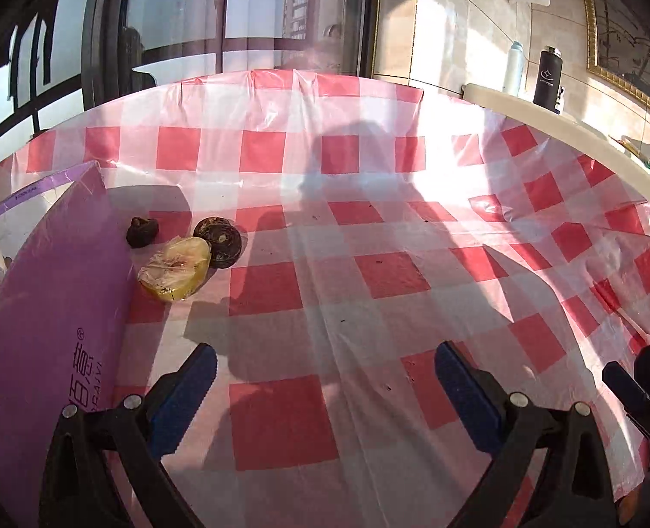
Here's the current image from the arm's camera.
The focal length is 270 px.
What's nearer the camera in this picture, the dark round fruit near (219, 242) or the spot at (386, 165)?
dark round fruit near (219, 242)
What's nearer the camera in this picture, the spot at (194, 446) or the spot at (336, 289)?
spot at (194, 446)
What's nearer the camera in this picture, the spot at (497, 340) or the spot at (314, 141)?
spot at (497, 340)
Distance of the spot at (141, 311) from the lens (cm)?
17.9
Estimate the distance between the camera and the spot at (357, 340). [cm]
17.8
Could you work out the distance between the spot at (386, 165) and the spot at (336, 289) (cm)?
23.7
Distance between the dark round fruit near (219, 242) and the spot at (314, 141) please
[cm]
19.1
